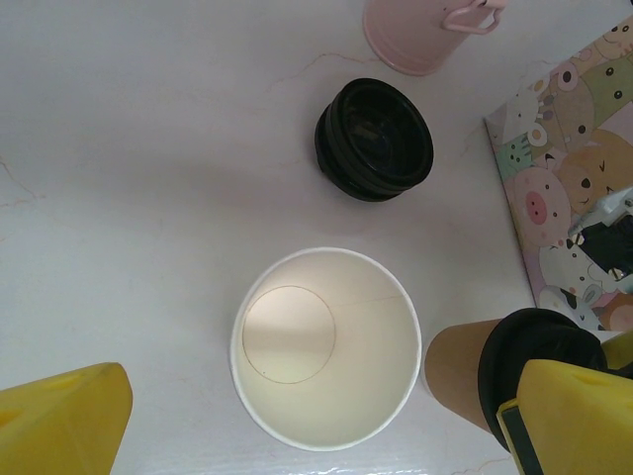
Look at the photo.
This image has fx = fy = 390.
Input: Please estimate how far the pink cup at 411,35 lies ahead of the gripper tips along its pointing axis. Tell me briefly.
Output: Close to 292 millimetres.
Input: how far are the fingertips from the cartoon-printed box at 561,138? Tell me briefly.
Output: Approximately 296 millimetres.
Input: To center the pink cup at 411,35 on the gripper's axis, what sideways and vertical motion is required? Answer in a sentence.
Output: 75 millimetres to the right and 84 millimetres up should do it.
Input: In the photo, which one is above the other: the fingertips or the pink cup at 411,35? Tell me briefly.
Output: The pink cup at 411,35 appears above the fingertips in the photo.
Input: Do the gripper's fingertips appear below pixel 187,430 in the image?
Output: No.
